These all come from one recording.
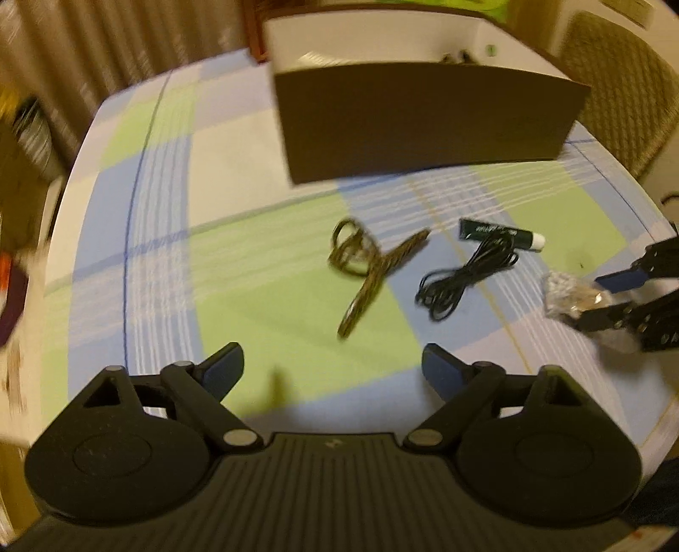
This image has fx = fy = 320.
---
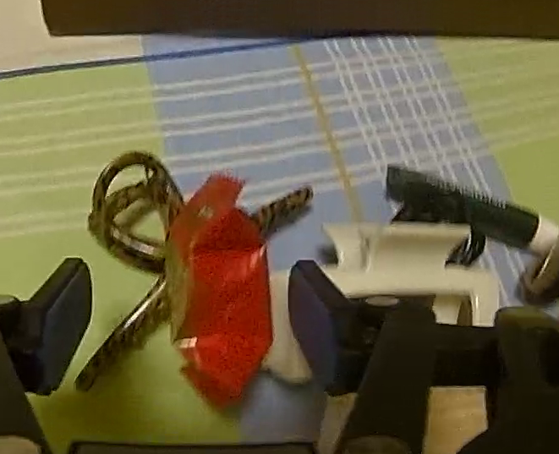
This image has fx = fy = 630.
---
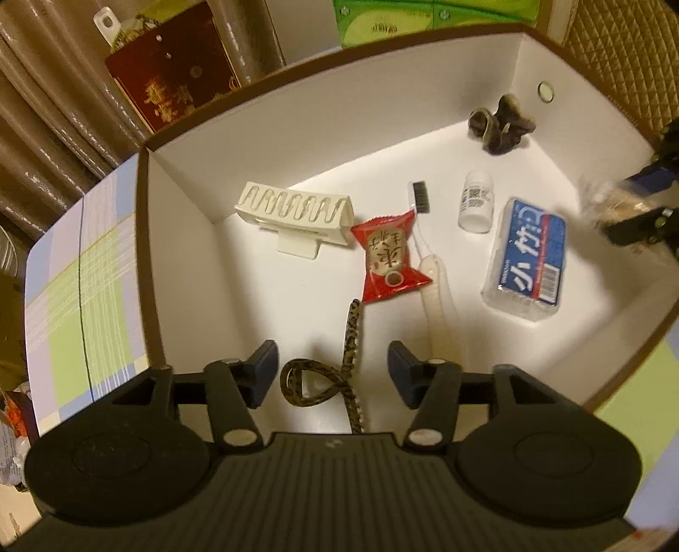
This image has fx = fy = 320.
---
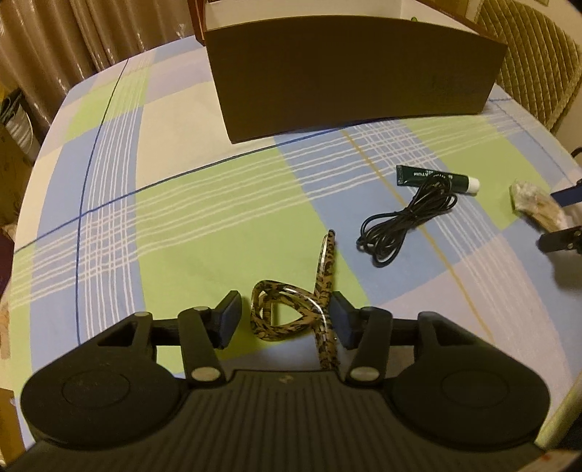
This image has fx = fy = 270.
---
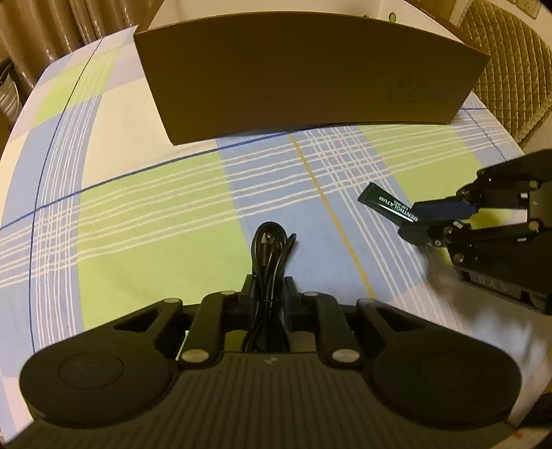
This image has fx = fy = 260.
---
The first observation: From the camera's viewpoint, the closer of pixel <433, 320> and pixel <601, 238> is pixel <433, 320>.
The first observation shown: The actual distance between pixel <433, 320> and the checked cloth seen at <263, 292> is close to 129 mm.
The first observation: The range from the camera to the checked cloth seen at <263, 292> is 238 mm.
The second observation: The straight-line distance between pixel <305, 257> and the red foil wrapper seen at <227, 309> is 70 mm.
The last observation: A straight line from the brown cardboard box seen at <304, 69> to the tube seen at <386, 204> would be 126 mm long.
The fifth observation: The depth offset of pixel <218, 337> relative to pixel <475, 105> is -229 mm.
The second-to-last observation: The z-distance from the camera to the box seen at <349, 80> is 218 mm.
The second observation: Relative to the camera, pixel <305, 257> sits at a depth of 245 mm.
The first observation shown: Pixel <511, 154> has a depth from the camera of 302 mm.
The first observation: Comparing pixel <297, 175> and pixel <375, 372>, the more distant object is pixel <297, 175>.
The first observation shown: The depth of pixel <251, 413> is 191 mm.
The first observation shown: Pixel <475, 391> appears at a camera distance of 80 mm.
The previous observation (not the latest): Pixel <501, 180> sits 220 mm from the camera.
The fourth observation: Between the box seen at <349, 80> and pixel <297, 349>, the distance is 227 mm.
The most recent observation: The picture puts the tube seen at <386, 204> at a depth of 193 mm.
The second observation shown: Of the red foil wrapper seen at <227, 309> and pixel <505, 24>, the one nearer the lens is the red foil wrapper seen at <227, 309>.
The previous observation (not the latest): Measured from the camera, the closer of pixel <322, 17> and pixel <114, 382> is pixel <114, 382>.
